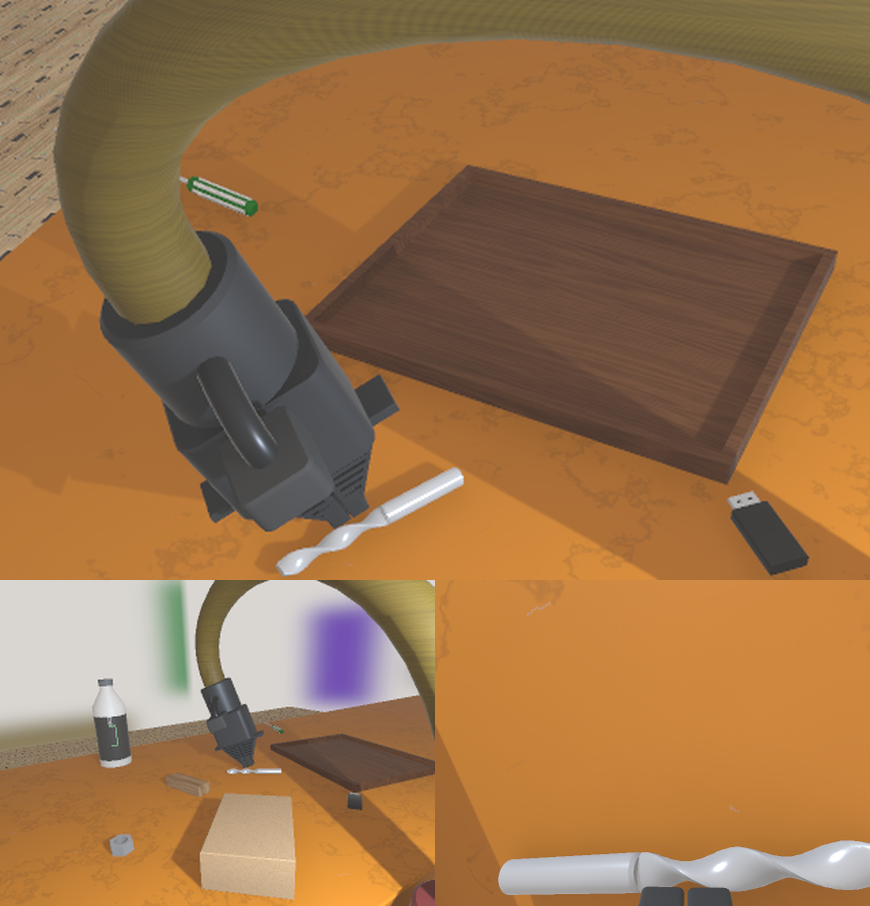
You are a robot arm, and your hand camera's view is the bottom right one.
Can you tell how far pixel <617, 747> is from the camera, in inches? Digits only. 4.8
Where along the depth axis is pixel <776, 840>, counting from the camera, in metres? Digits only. 0.106
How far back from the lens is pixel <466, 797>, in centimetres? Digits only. 15.2
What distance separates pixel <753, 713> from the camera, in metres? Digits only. 0.103
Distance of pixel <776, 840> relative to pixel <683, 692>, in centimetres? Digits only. 4.4
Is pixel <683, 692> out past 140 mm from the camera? no
